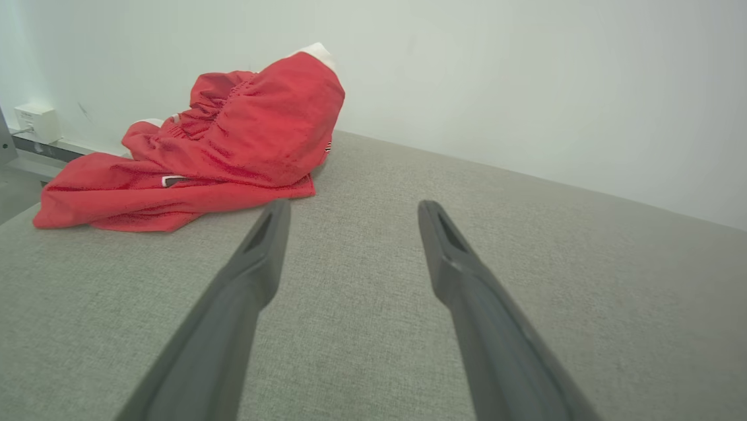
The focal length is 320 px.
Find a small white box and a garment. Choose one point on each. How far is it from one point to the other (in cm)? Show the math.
Small white box: at (37, 121), depth ~ 79.6 cm
Garment: at (215, 147), depth ~ 28.6 cm
Difference in the image plane ~ 69.4 cm
Depth difference = 79.6 - 28.6 = 51.0 cm
Distance = sqrt(difference in the image plane**2 + depth difference**2) = sqrt(69.4**2 + 51.0**2) = 86.1 cm
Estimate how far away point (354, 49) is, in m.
0.628
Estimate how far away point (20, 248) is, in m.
0.239
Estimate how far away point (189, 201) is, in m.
0.262
